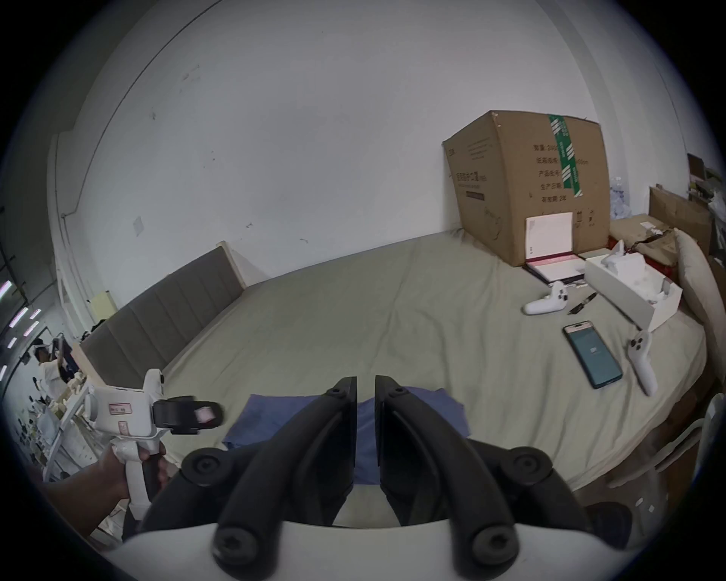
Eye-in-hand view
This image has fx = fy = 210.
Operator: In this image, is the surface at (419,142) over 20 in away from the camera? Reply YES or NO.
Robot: YES
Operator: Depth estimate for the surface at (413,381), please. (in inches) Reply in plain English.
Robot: The surface at (413,381) sits 14 in from the camera.
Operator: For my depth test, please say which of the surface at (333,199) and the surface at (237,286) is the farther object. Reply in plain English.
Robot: Depth comparison of the surface at (333,199) and the surface at (237,286): the farther is the surface at (237,286).
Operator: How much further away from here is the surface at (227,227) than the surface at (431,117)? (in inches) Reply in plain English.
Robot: Seen from the camera, the surface at (227,227) lies further off than the surface at (431,117) by about 16 in.
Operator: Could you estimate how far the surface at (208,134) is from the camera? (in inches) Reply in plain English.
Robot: The camera is separated from the surface at (208,134) by 37 in.
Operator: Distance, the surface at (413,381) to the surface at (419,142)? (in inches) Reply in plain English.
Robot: The estimated distance from the surface at (419,142) to the surface at (413,381) is 44 in.
